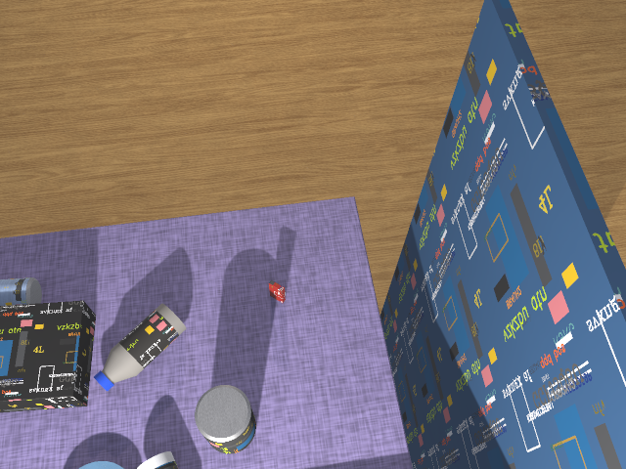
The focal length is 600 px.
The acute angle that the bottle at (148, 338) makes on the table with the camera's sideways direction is 48 deg.
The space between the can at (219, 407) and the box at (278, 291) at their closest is 172 millimetres.
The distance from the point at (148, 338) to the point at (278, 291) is 207 millimetres.
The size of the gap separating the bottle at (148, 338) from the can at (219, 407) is 116 millimetres.
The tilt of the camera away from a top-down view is 28 deg.
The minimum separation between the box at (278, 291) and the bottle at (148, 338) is 142 millimetres.
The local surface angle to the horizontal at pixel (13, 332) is 0 deg.
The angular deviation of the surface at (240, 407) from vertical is 90 deg.
